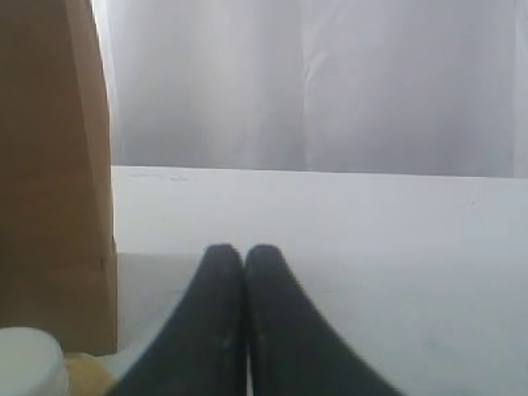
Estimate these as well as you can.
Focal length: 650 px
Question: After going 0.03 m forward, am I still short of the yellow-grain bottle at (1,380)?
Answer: yes

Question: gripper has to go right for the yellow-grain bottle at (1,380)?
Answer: no

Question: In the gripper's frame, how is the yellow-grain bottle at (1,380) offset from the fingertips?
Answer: 0.071 m left, 0.071 m down and 0.062 m forward

